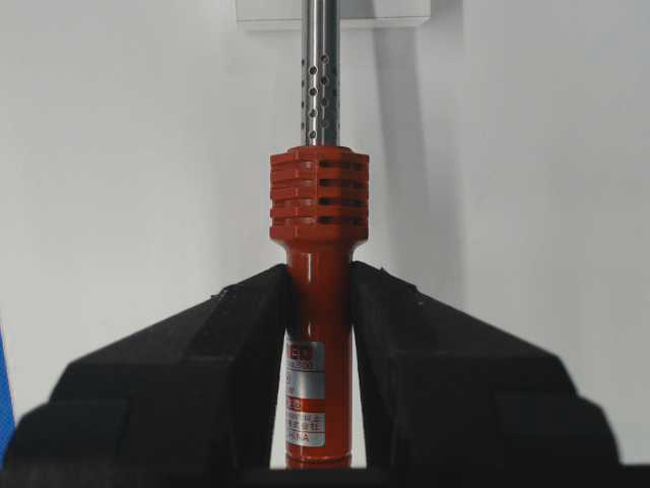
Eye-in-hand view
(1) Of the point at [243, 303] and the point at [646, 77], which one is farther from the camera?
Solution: the point at [646, 77]
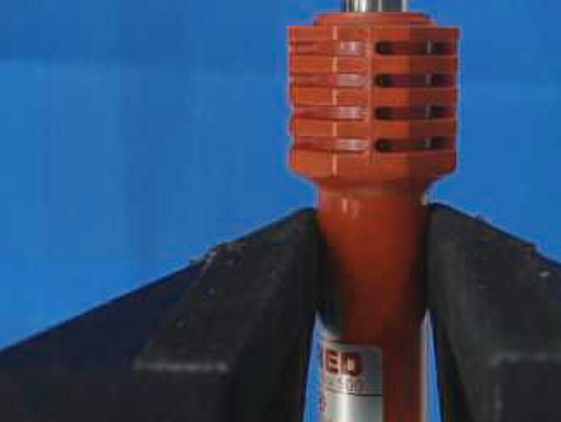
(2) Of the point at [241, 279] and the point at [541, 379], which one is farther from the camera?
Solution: the point at [241, 279]
